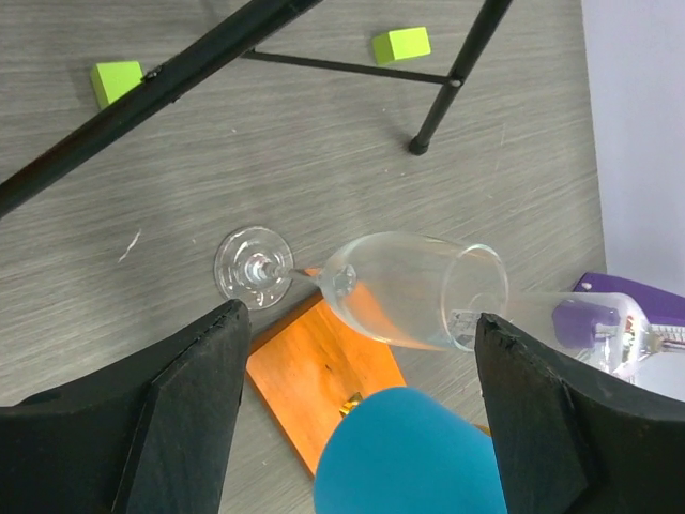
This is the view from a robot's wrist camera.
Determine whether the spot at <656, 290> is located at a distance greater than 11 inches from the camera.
yes
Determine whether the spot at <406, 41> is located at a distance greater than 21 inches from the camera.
no
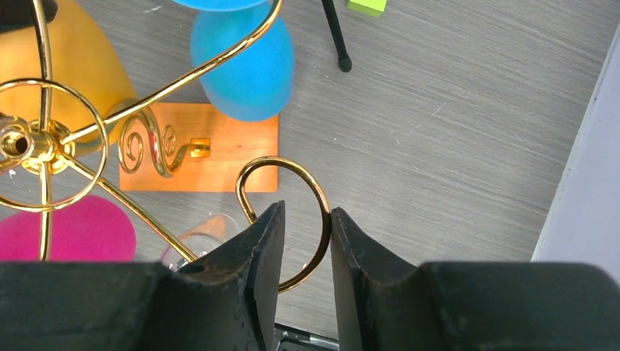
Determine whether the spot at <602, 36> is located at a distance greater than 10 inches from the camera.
yes
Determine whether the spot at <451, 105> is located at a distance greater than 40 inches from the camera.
no
